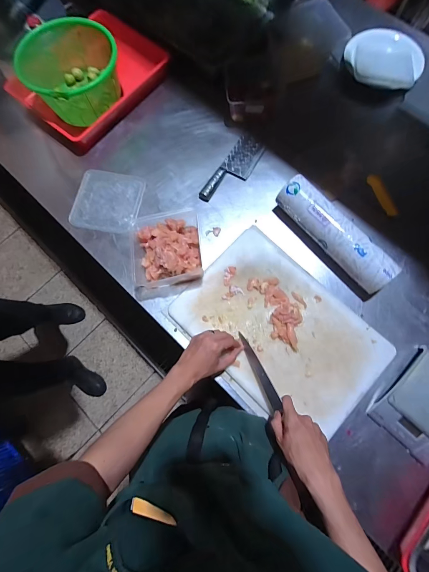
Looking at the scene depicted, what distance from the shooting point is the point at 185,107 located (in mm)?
804

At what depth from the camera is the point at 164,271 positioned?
2.117ft

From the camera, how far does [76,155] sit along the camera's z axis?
0.766m

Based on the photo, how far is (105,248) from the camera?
0.707m

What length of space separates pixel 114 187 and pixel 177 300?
1.203ft

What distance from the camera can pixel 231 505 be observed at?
30.1cm

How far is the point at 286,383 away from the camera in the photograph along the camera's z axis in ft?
1.963

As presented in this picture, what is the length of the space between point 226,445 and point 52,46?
108.9 cm

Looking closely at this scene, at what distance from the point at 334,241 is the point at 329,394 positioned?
0.336 m

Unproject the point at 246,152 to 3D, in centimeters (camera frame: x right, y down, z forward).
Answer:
(8.9, -36.7, 74.8)

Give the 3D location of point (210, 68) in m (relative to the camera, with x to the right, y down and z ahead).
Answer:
(-0.011, -0.623, 0.778)

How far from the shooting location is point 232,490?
1.069 ft

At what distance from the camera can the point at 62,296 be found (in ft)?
5.151

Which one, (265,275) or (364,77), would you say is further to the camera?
(364,77)

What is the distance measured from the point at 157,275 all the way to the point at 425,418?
25.18 inches

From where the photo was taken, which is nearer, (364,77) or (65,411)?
(364,77)

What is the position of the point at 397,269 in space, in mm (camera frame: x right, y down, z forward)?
(385, -35, 568)

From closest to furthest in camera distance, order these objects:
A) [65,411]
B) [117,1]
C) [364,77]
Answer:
[364,77] < [117,1] < [65,411]

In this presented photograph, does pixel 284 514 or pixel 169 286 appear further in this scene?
pixel 169 286

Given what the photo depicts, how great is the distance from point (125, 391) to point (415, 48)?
1.719 meters

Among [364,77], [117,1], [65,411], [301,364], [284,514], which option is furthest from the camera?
[65,411]

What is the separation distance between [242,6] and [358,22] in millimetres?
428

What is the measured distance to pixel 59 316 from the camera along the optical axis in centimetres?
150.2
